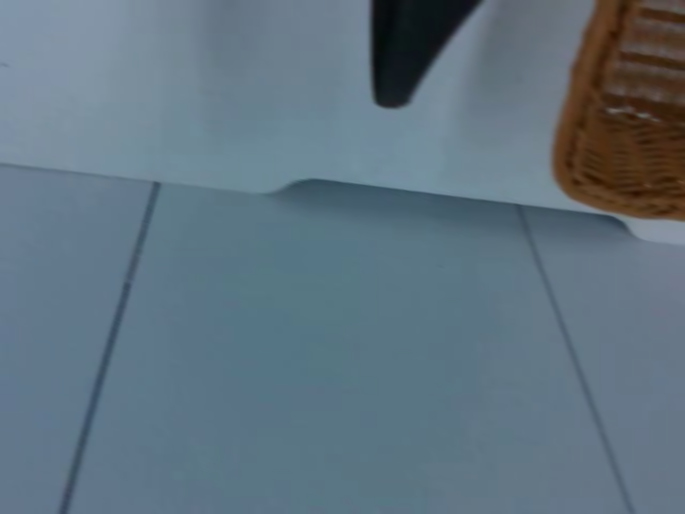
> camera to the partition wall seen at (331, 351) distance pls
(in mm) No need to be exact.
561mm
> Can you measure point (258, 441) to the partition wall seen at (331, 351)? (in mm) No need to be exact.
106mm
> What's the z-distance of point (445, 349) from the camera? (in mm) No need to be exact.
589mm
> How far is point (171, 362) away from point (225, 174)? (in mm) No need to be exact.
232mm
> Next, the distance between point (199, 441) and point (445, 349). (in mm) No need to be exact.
231mm
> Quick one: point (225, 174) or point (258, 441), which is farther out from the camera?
Point (225, 174)
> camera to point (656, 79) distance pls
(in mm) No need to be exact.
552mm
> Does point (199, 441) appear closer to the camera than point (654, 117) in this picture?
Yes
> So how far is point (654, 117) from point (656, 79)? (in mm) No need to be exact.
31mm
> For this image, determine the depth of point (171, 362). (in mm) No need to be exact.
522mm
